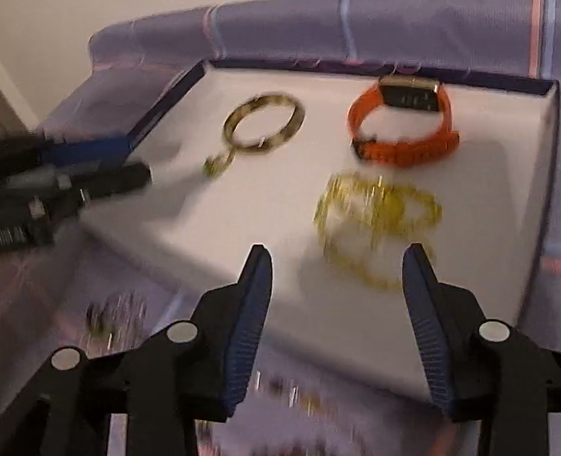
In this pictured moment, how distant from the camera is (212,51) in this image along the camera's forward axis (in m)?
0.426

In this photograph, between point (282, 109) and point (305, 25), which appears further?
point (305, 25)

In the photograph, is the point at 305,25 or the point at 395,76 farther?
the point at 305,25

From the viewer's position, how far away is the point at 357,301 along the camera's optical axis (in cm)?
19.0

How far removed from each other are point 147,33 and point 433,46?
0.381 m

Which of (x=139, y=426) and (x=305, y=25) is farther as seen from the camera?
(x=305, y=25)

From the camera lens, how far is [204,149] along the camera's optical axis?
30.4 cm

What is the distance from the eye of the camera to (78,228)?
0.308 meters

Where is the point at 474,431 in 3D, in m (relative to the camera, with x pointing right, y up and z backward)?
(0.073, -0.087, -0.135)

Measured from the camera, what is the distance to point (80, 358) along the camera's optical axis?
0.075 meters

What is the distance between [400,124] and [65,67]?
2.815 feet

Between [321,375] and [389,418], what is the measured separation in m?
0.037

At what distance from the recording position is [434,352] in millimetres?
83

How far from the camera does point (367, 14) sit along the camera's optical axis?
0.297m

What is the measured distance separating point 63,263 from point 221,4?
1.048ft

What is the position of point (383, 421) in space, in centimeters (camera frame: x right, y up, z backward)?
(4.0, -8.4, -15.3)

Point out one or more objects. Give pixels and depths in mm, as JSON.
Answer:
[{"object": "orange-strapped watch", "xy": [406, 126], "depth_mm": 242}]

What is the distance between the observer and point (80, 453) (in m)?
0.057
